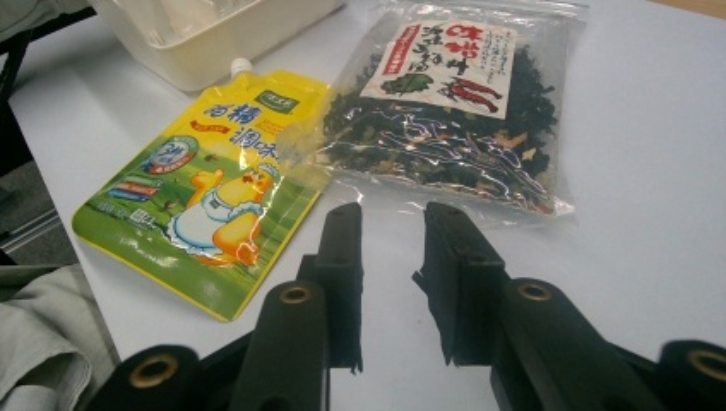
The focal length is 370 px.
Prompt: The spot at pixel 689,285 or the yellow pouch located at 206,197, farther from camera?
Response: My answer is the yellow pouch located at 206,197.

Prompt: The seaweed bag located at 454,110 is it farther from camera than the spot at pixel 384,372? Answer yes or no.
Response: Yes

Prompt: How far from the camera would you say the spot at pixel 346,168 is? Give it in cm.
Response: Around 24.5 centimeters.

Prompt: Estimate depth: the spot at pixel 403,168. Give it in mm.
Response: It's about 234 millimeters away.

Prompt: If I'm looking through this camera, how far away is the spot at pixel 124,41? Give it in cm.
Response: The spot at pixel 124,41 sits about 36.5 centimeters away.

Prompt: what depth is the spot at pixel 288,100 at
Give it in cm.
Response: It's about 30.0 centimeters away.

